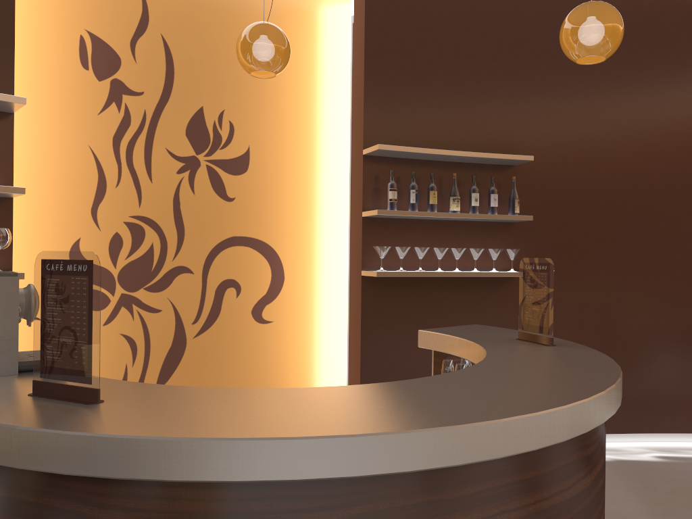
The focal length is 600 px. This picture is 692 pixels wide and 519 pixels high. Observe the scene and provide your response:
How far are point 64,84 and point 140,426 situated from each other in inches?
130

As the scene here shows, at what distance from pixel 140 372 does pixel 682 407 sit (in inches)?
168

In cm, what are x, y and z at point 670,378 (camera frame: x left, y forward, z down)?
(-265, 489, 97)

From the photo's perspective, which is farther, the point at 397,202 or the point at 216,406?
the point at 397,202

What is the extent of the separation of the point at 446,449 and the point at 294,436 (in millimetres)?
373

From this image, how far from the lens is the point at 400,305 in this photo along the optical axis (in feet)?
14.5

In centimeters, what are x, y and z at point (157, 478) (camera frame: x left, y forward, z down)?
(42, 134, 49)

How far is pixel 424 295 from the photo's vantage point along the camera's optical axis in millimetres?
4489

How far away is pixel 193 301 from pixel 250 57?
6.51 feet

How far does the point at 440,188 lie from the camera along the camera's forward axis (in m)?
4.53

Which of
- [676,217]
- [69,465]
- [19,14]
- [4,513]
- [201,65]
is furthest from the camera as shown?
[676,217]

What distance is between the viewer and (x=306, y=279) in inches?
194

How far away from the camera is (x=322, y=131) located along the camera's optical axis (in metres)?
4.99

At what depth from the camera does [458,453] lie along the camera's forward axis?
1460mm

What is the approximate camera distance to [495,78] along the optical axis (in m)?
4.66

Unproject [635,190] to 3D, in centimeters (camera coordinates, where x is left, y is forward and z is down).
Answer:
(-235, 486, -56)

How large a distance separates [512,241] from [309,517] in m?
3.65

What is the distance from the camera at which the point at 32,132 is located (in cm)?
390

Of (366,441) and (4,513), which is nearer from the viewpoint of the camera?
(366,441)

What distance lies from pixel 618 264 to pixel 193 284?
336cm

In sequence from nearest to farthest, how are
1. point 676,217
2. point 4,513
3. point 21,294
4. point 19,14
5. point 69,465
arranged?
point 69,465 < point 4,513 < point 21,294 < point 19,14 < point 676,217

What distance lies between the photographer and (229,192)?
4581 mm

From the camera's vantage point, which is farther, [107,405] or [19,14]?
[19,14]
